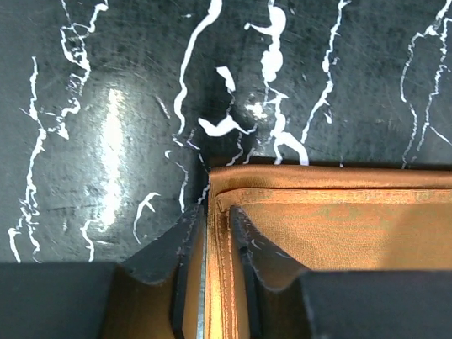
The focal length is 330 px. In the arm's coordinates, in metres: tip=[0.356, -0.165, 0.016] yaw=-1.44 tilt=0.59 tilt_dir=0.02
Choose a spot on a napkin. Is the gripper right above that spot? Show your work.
Napkin: at (356, 228)
Where the gripper would land: (218, 214)
Offset right in the image: about 0.067 m
Offset up in the image: about -0.008 m
Image right, in the arm's axes = (cos(yaw), sin(yaw)) = (cos(-1.44), sin(-1.44)) = (0.130, -0.991)
Image up, in the arm's axes = (-sin(yaw), cos(yaw)) = (0.991, 0.130)
Move = offset right * image right + offset up * image up = 0.067 * (0.130, -0.991) + (-0.008) * (0.991, 0.130) = (0.001, -0.067) m
New position = tip + move = (0.356, -0.165) + (0.001, -0.067) = (0.357, -0.232) m
Distance to move = sqrt(0.001^2 + (-0.067)^2) = 0.067 m
Lined up (within 0.02 m)? 0.067 >= 0.02, so no
